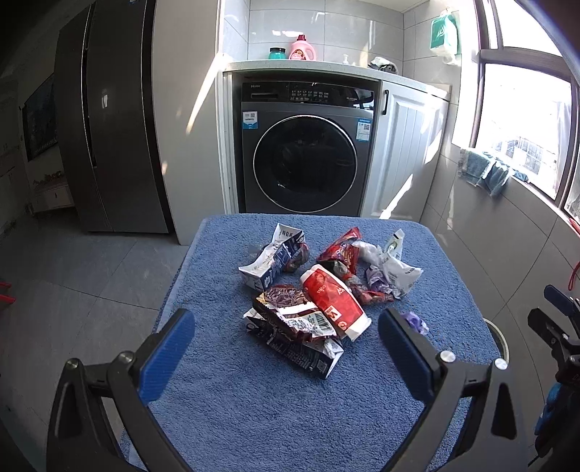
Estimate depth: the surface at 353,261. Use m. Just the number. 0.390
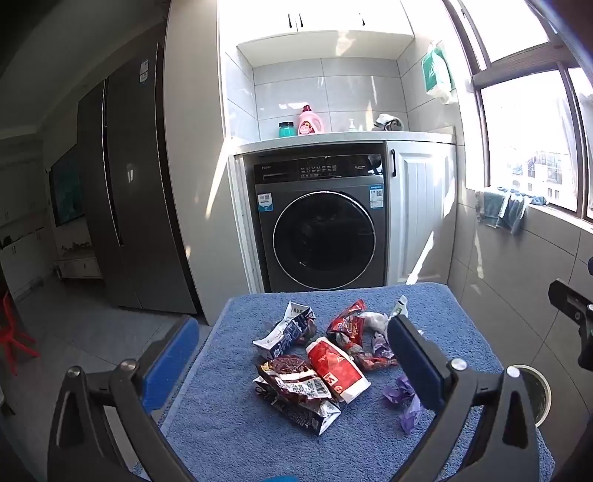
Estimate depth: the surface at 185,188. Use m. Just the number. 0.974
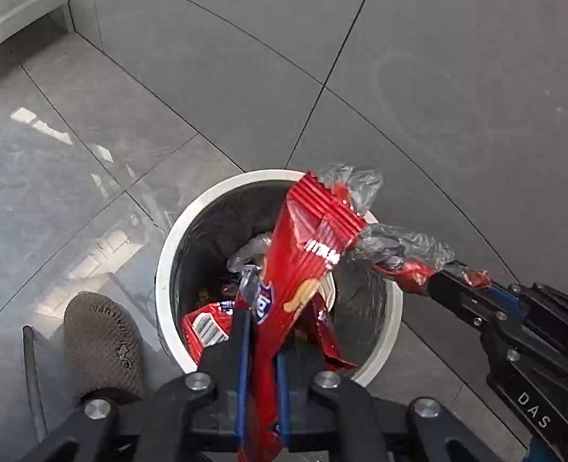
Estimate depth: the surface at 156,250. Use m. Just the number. 0.552
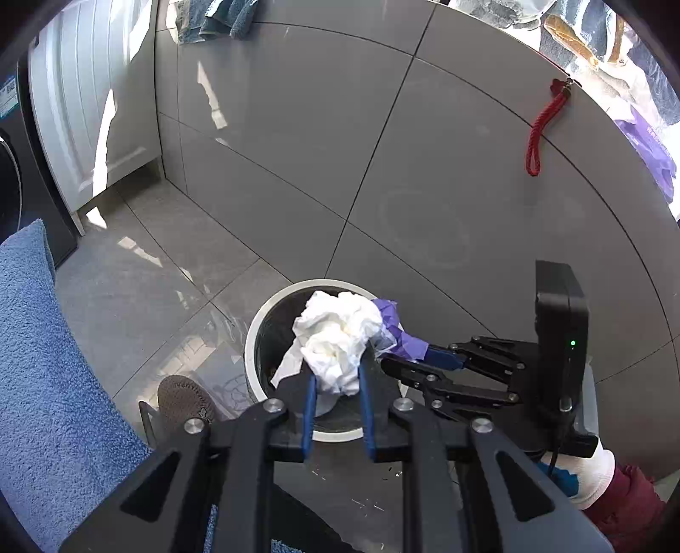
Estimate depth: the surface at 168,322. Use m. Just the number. 0.571
